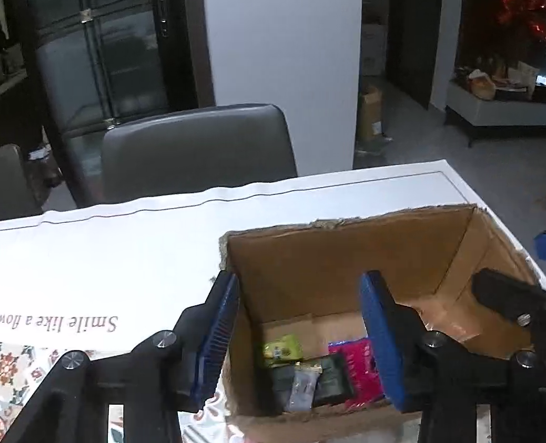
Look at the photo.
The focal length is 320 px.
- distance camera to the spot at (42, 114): 117.7cm
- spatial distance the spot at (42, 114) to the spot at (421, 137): 236.0cm
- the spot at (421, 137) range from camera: 209.9cm
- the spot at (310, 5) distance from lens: 99.3cm
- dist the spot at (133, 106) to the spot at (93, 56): 30.3cm
